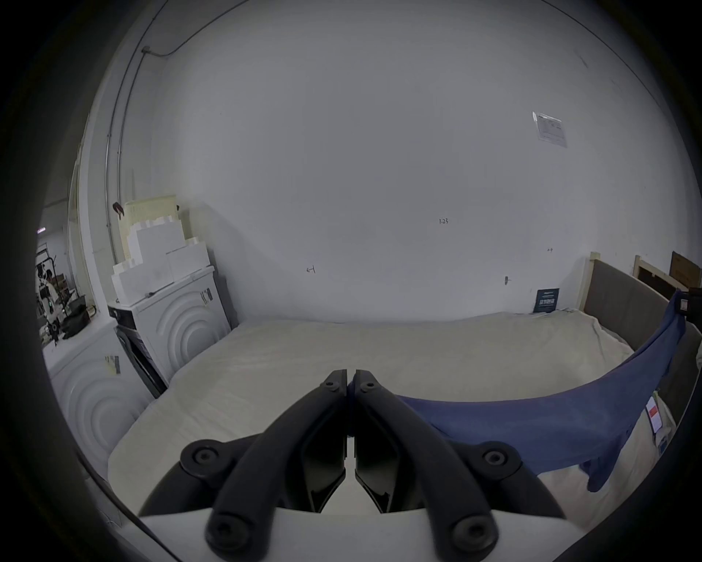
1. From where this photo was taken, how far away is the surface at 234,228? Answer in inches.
41.2
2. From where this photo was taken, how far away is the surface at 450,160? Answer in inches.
28.2
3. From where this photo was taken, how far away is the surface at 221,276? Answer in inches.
47.0
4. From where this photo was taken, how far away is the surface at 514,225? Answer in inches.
29.1
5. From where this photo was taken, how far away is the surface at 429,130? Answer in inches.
27.0
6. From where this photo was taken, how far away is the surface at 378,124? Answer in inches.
28.5
